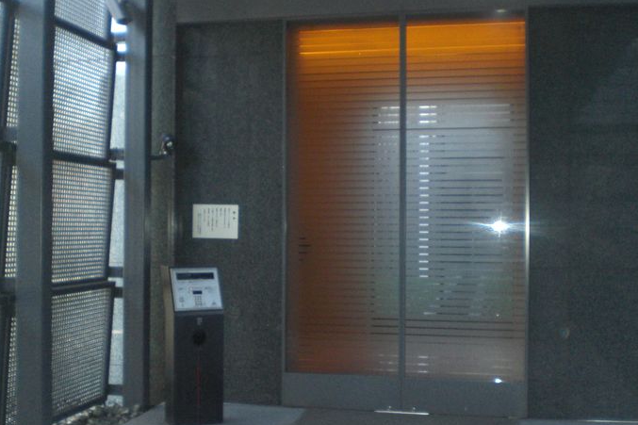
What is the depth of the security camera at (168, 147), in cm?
683.0
